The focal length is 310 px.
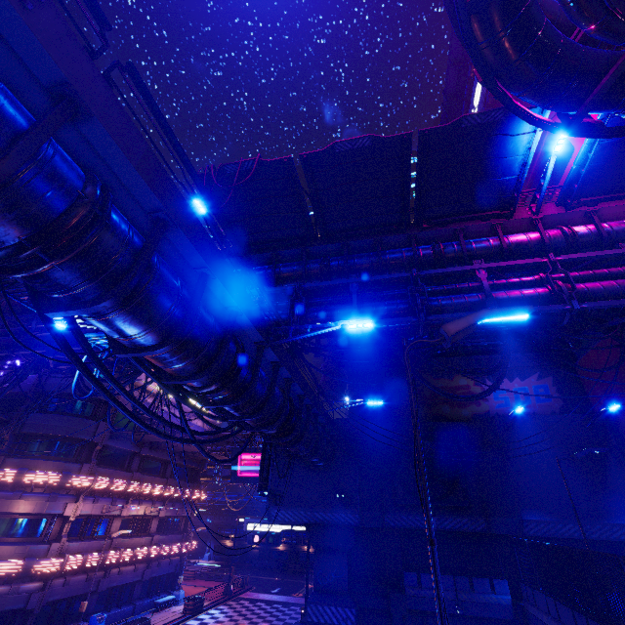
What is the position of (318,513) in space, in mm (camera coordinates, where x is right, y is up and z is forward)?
(388, -12252, 19078)

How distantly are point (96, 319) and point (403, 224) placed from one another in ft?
40.3

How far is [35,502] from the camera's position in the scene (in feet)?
66.8

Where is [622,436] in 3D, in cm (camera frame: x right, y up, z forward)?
(1741, -694, 1755)

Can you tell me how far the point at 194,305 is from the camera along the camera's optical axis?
6.37 m

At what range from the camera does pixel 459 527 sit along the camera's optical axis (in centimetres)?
1864

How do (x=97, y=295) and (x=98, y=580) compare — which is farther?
(x=98, y=580)

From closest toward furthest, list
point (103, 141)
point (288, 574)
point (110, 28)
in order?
point (103, 141)
point (110, 28)
point (288, 574)

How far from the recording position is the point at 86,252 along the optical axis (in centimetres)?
443

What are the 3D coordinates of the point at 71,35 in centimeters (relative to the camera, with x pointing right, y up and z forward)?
(-306, 351, 397)

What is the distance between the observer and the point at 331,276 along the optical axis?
14445 mm

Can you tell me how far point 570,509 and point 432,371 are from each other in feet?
35.1

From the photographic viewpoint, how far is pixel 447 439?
1992cm

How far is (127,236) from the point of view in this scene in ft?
16.4

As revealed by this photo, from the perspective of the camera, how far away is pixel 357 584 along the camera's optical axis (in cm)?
1842

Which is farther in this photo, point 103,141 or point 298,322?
point 298,322

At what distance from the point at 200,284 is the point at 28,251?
2960mm

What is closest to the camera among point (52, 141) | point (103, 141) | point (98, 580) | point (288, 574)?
point (52, 141)

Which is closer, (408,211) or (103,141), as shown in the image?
(103,141)

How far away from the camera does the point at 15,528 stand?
1989cm

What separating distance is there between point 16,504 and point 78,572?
264 inches

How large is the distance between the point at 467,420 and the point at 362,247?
15.4m

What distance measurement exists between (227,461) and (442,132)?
44.4 feet
